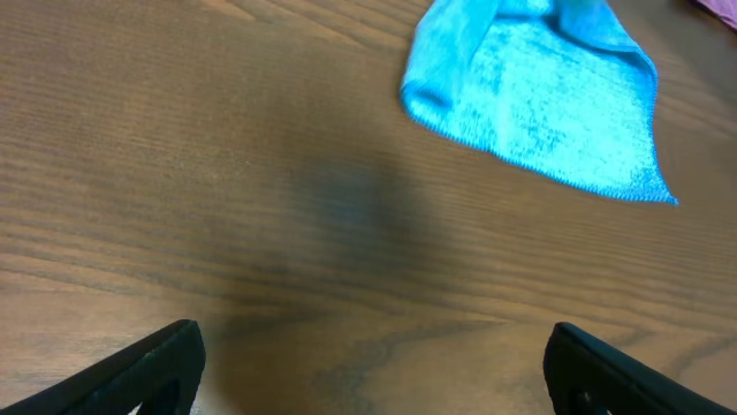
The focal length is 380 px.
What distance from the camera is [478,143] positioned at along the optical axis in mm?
262

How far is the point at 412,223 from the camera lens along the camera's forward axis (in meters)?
0.227

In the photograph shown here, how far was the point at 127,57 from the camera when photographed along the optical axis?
212mm

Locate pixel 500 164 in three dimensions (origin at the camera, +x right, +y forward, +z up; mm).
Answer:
(90, 262, 31)

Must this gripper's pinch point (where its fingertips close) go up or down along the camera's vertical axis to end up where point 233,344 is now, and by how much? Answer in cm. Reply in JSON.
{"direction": "down", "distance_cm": 3.2}

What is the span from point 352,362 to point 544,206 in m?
0.167

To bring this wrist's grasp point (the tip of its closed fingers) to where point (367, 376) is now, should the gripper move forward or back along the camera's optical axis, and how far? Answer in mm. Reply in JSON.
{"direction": "forward", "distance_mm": 95}

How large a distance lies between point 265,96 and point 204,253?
0.331 ft

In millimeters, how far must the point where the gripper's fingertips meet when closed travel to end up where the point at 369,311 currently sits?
109

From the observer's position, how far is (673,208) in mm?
296

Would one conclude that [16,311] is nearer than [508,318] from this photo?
Yes

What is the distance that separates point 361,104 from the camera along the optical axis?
9.68 inches

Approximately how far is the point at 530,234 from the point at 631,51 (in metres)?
0.226

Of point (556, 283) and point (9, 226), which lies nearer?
point (9, 226)

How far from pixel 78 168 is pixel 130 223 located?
3.8cm

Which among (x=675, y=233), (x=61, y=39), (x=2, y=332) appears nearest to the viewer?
(x=2, y=332)

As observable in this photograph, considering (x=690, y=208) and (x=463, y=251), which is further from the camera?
(x=690, y=208)

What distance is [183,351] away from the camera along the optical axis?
8.6 cm

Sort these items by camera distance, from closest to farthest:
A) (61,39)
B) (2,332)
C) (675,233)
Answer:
1. (2,332)
2. (61,39)
3. (675,233)

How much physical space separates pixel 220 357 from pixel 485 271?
0.155m

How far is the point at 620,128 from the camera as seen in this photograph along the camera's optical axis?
1.007 feet

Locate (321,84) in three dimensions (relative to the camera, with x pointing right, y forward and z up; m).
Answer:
(-0.032, 0.243, 0.080)

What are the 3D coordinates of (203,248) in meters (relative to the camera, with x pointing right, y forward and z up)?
(-0.085, 0.189, -0.020)

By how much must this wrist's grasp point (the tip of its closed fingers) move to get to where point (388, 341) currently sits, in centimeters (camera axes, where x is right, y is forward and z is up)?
(1.0, 10.4, -3.8)

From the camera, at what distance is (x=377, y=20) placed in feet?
0.905

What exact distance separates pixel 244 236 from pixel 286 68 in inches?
4.46

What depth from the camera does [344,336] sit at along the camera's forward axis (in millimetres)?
194
